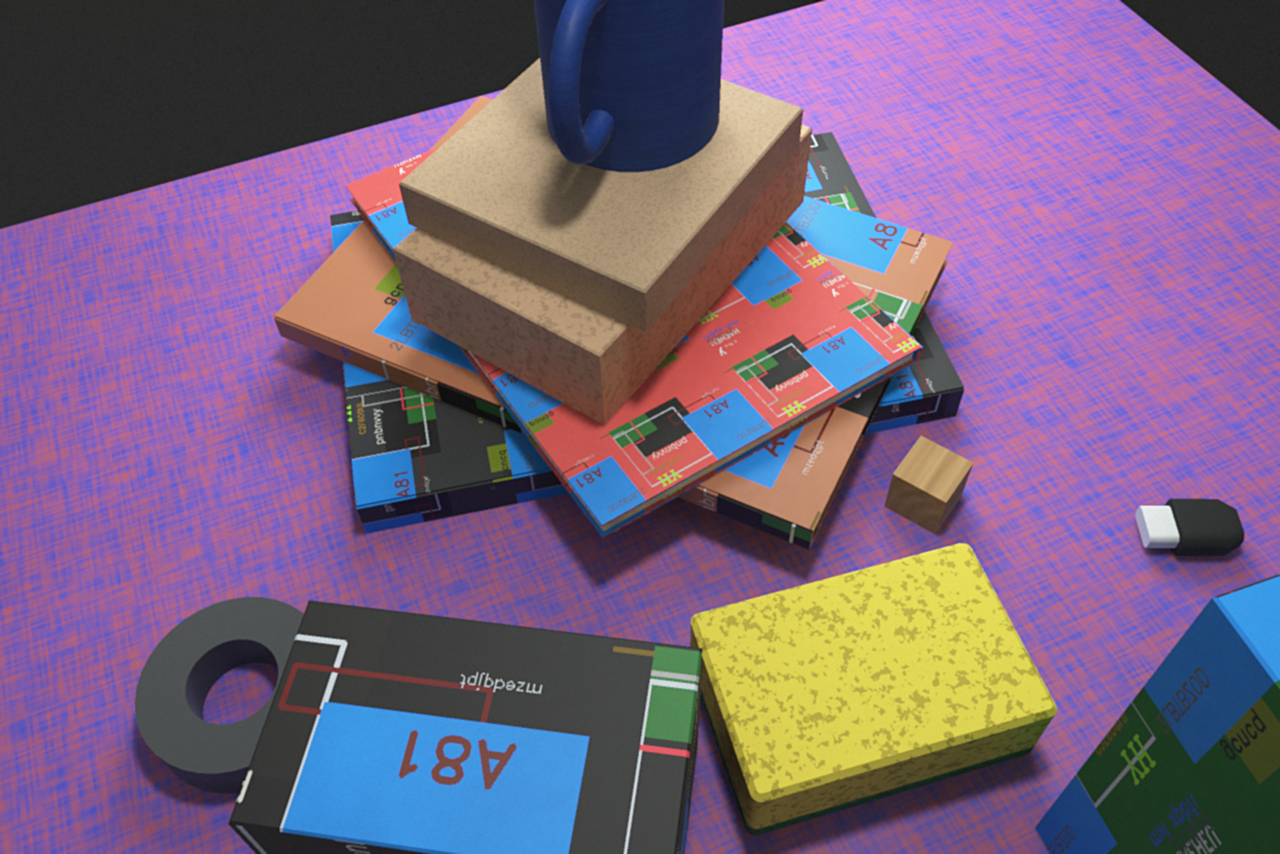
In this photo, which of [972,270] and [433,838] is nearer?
[433,838]

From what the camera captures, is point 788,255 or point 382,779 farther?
point 788,255

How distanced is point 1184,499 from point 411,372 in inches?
12.19

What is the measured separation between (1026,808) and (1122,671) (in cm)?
6.7

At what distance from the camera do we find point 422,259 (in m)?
0.434

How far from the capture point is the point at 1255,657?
0.809 feet

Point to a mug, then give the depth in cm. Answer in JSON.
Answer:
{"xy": [630, 79], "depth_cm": 39.5}

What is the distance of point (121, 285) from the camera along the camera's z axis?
544mm

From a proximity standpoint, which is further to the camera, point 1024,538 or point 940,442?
point 940,442

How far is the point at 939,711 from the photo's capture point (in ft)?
1.210

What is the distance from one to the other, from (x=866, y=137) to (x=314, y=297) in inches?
11.63

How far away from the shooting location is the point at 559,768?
0.319m

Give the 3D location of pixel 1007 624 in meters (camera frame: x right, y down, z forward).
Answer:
(0.124, 0.067, 0.387)

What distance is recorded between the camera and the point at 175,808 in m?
0.391

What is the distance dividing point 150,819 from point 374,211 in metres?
0.265

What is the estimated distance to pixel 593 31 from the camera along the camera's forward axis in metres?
0.383

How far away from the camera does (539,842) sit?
0.306 metres

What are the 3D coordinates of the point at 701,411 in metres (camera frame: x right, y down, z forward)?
(0.024, -0.006, 0.439)
